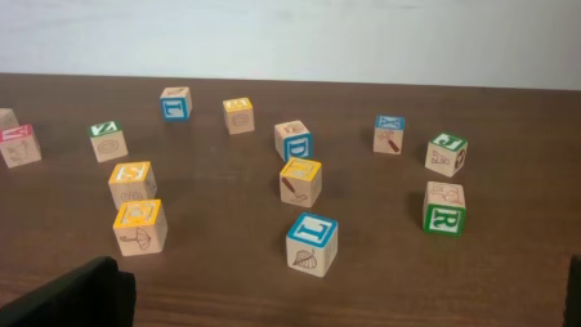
Q: If the green-faced cube seen at (x=443, y=209) were moved halfway toward the blue-faced cube seen at (x=312, y=243), would it then be left of the blue-faced cube seen at (x=312, y=243) in the camera's view? Format: JSON
A: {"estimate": "no"}
Q: If only the gripper can be moved, which way, right or left, should it go in the camera image to line up with the green-faced cube seen at (x=443, y=209)? Format: JSON
A: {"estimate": "right"}
